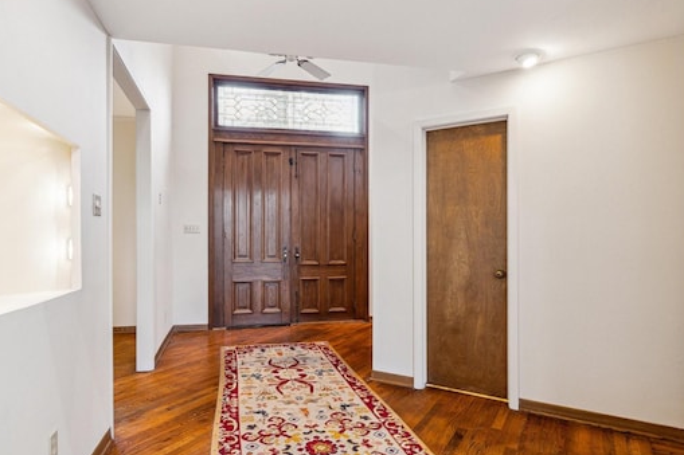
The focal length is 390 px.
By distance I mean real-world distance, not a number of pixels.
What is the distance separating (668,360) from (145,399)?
11.2 ft

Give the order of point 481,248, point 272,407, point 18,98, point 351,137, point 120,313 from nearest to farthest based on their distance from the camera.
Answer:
point 18,98 → point 272,407 → point 481,248 → point 120,313 → point 351,137

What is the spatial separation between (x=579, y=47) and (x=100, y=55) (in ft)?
9.40

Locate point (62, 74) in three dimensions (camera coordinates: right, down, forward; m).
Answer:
(-1.18, -0.64, 1.57)

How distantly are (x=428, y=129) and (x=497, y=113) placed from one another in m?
0.52

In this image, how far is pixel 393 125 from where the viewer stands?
11.1 feet

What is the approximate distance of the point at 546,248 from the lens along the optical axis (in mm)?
2828

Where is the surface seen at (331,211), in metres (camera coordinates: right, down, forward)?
(-0.17, -0.22, 5.52)

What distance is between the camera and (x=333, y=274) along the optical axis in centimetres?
550

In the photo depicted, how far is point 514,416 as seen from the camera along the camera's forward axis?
2716 millimetres

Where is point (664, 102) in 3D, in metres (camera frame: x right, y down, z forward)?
(1.91, -0.74, 2.55)

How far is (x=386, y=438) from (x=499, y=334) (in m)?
1.25

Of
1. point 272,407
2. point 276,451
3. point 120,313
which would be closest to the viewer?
point 276,451

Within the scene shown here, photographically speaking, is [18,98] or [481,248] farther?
[481,248]

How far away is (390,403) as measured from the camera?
111 inches

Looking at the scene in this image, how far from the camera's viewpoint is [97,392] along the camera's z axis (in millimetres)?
1938

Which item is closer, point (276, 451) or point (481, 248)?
point (276, 451)

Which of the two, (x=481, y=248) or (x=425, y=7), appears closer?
(x=425, y=7)

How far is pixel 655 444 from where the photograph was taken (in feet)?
7.81

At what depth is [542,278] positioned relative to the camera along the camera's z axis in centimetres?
283

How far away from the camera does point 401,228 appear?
10.9 ft

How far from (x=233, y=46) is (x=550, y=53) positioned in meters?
2.05

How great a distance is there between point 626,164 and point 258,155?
3.92m
